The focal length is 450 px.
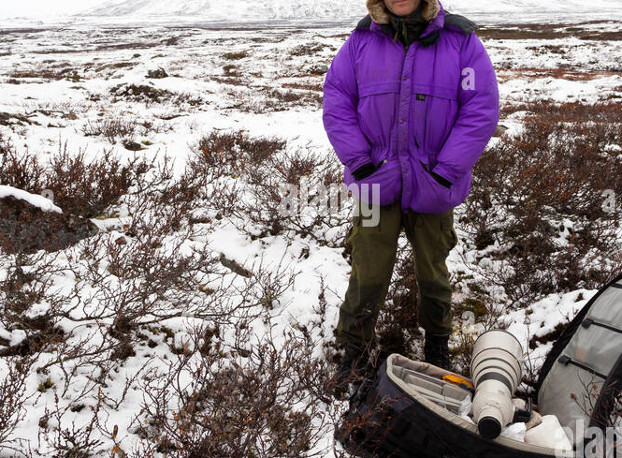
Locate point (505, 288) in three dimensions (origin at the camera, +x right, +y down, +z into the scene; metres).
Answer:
(1.91, 0.58, 4.33)

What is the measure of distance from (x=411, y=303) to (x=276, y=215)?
236 centimetres

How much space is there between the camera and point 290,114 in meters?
13.0

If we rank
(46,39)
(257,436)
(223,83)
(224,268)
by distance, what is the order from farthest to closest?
(46,39) > (223,83) > (224,268) > (257,436)

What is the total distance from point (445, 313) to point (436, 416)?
1124 millimetres

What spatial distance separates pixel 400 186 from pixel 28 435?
2588 mm

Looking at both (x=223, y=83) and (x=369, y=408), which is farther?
(x=223, y=83)

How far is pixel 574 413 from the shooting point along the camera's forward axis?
2.62 m

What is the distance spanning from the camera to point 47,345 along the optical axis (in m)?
3.12

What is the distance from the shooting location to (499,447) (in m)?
2.14

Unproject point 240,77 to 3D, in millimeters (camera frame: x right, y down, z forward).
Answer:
(-3466, -7595, 23321)

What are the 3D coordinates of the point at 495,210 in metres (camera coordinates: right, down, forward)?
(2.39, -0.23, 5.75)

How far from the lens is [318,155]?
8134mm

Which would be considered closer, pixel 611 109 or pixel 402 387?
pixel 402 387

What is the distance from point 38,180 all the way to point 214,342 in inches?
146

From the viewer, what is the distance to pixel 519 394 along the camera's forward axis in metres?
3.12

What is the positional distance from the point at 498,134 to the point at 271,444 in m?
8.19

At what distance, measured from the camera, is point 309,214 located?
6.02 m

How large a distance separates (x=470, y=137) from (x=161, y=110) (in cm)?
1221

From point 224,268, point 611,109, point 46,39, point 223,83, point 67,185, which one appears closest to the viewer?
point 224,268

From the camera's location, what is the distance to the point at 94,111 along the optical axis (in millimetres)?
12649

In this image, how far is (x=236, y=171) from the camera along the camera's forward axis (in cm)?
741

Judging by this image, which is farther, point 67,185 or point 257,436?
point 67,185
